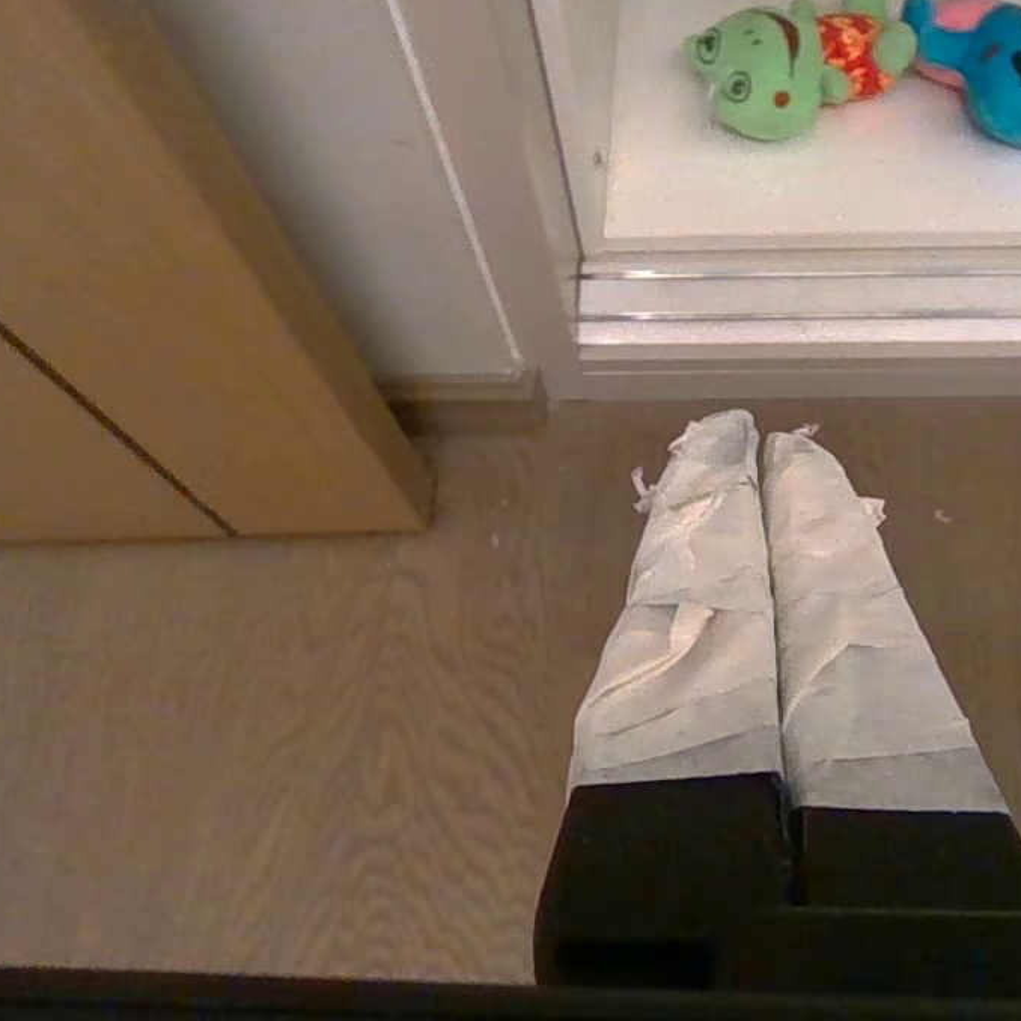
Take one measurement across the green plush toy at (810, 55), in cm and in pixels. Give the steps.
True size ~ 16.7 cm
Endpoints: (714, 96), (893, 21)
Size in pixels = sqrt((893 - 714)**2 + (96 - 21)**2) = 194 px
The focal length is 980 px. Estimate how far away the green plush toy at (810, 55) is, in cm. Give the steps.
Depth = focal length * true size / size in pixels = 980 * 16.7 / 194 = 84.4 cm
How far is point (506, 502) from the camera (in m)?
0.815
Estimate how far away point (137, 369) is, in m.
0.565
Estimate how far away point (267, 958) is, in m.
0.672
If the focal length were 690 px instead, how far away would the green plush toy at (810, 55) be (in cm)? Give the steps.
Depth = focal length * true size / size in pixels = 690 * 16.7 / 194 = 59.4 cm
